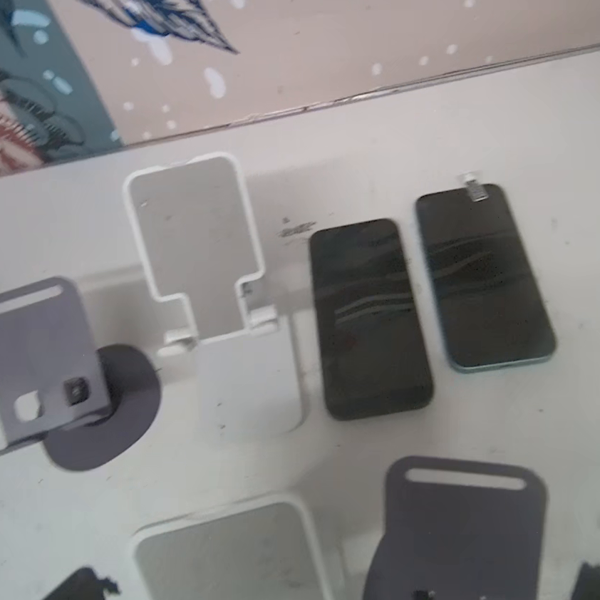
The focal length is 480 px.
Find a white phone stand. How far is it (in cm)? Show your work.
Location: (191, 214)
Edge pixels: (185, 163), (246, 437)
Span in the image = √((246 - 185)² + (437 - 163)²) = 281 px
Physical span ≈ 15.9 cm
Depth = focal length · physical span / span in the image = 480 · 15.9 / 281 = 27.2 cm
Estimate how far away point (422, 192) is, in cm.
40.2
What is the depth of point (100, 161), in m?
0.469
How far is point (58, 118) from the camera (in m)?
0.483
